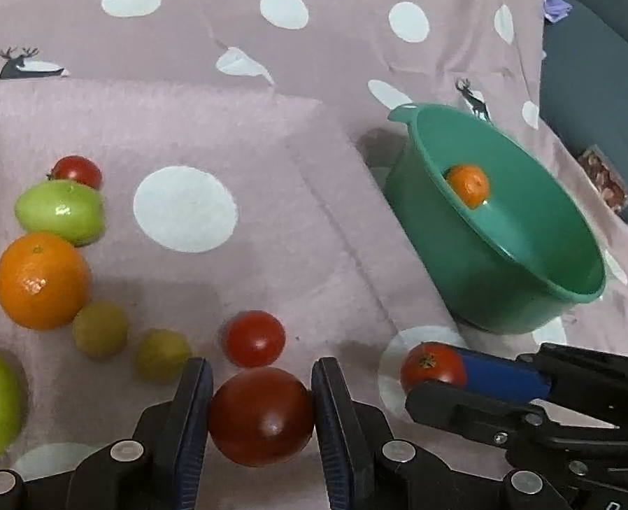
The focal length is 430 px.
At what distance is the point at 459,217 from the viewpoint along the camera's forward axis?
0.816 ft

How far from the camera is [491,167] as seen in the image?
15.68 inches

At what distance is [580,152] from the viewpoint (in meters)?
0.681

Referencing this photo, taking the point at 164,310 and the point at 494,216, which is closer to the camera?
the point at 164,310

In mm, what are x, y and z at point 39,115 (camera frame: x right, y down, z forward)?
(-180, -95, 234)

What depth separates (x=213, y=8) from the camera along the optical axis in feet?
1.458

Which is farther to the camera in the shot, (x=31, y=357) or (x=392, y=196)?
(x=392, y=196)

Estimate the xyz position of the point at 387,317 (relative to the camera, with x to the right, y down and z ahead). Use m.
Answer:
(0.044, 0.037, 0.250)

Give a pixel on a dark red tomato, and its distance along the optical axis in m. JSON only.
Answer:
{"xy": [259, 421], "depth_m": 0.103}

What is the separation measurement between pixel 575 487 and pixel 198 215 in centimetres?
24.6

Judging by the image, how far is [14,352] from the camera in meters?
0.165

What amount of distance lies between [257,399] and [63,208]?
0.157 meters

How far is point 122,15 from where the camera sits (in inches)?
14.93

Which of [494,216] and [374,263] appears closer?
[374,263]

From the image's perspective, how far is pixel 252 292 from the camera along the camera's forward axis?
9.72 inches

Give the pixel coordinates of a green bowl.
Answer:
(533, 270)

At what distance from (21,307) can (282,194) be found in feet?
0.622

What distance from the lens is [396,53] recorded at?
22.38 inches

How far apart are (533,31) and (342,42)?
408 millimetres

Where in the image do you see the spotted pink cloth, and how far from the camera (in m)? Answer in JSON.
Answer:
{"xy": [196, 12], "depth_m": 0.426}
